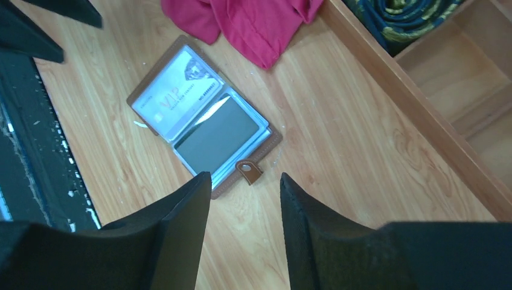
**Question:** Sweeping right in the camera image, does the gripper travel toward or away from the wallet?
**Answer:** away from

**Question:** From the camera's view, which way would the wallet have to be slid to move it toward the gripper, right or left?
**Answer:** right

